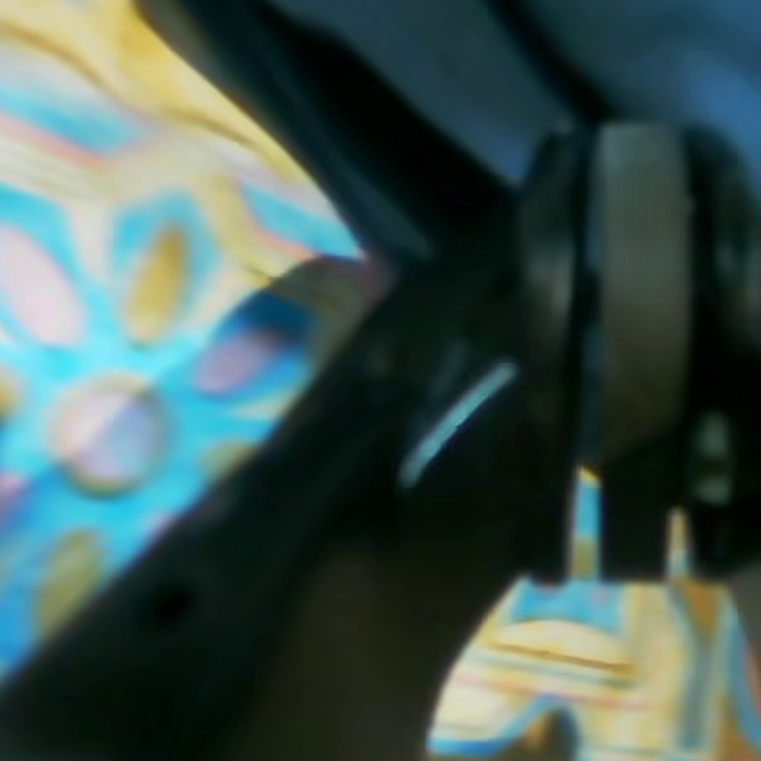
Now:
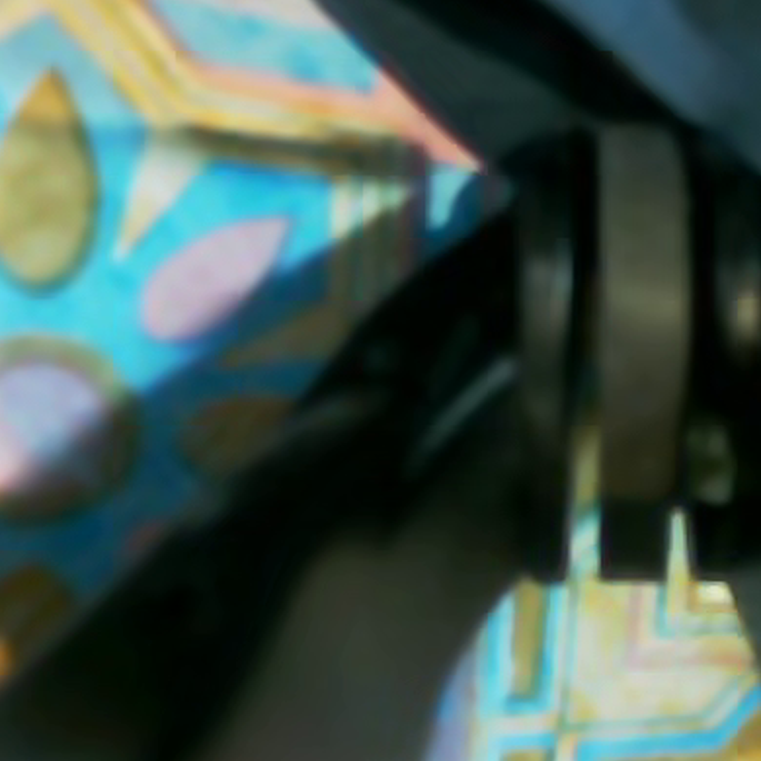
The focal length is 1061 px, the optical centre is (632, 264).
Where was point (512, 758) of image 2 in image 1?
hidden
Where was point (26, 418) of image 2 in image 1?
[115, 432]
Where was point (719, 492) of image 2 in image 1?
on the gripper
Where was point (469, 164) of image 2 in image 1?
hidden
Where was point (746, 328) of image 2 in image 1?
on the gripper
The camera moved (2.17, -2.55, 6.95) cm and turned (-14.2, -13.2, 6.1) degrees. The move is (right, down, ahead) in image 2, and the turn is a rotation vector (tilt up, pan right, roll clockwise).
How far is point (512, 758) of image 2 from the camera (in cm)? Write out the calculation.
Match in image 1: hidden, so can't triangulate
Estimated depth ≈ 12.7 cm
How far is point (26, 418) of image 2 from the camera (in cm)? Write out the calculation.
Match in image 1: (115, 432)
Lens distortion: small
Corrected for the turn = (115, 432) rotated by (14.2, 13.2, -6.1) degrees = (401, 201)
Parallax in x = 401 - 26 = 375 px
Pixels from centre = 401 - 632 = -231 px
Depth = (focal length × move right - pixels from centre × move ahead) / parallax = (1061 × 2.17 - (-231) × 6.95) / 375 = (2302.37 - (-1605.45)) / 375 = 3907.82 / 375 = 10.4 cm
